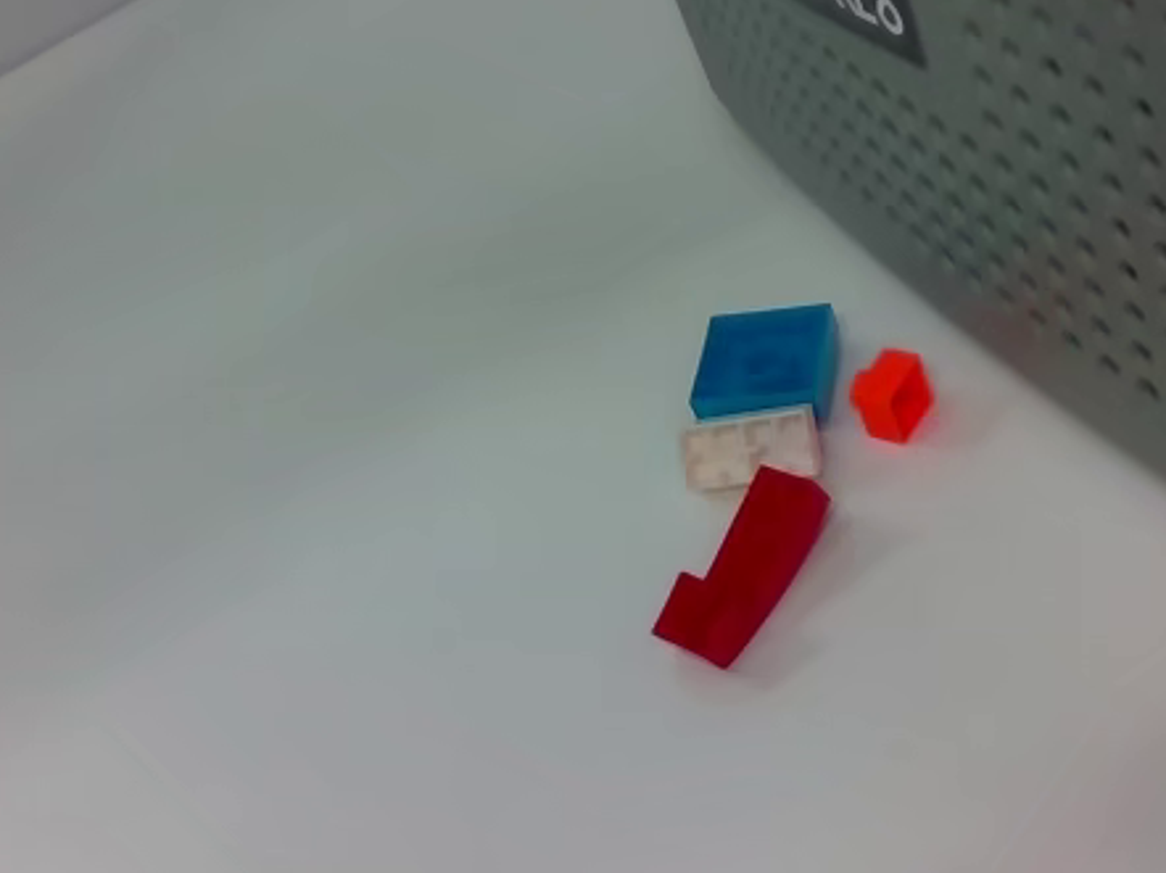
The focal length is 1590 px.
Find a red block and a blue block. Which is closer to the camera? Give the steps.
Red block: pixel (710, 615), depth: about 35.0 cm
Blue block: pixel (768, 360), depth: about 39.6 cm
Depths: 35.0 < 39.6
Closer to the camera: red block
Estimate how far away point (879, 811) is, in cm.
31.2
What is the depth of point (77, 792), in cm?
40.2
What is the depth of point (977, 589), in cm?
33.8
